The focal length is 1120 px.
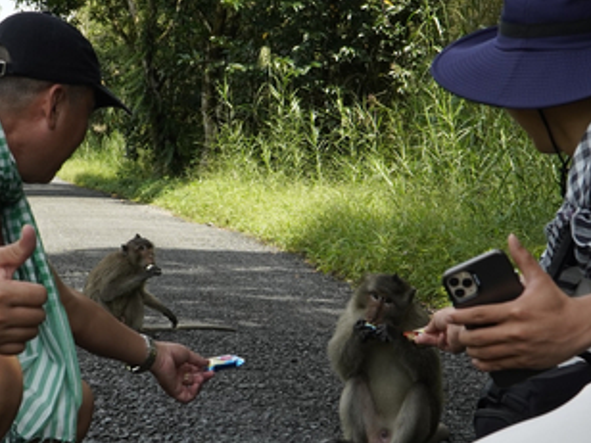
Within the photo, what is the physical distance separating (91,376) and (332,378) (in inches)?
52.2

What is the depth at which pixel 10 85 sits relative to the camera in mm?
2743

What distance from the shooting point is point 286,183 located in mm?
15141

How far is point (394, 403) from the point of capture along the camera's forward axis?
4.61m

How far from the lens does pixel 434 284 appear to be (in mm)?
7889

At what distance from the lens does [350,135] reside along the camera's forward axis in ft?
46.0

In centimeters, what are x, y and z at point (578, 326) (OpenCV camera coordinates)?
(51, 19, 203)

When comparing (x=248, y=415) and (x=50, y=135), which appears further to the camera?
(x=248, y=415)

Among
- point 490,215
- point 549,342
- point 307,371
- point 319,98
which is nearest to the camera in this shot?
point 549,342

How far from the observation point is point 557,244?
2.68 metres

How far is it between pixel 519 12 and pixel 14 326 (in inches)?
56.0

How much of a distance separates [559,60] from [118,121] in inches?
1131

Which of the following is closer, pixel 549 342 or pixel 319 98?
pixel 549 342

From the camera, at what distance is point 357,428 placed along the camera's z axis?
455cm

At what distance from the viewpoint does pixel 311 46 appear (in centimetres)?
1760

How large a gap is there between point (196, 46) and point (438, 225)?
13.8 m

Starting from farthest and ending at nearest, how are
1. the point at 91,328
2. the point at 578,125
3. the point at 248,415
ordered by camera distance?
the point at 248,415
the point at 91,328
the point at 578,125

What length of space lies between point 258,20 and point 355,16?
1.86m

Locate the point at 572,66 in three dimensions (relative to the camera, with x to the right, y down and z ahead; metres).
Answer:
(0.63, -0.35, 2.59)

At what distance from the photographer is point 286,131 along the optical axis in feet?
52.0

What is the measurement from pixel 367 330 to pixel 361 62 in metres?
13.5

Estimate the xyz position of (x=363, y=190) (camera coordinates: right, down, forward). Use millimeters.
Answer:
(709, -317, 11783)
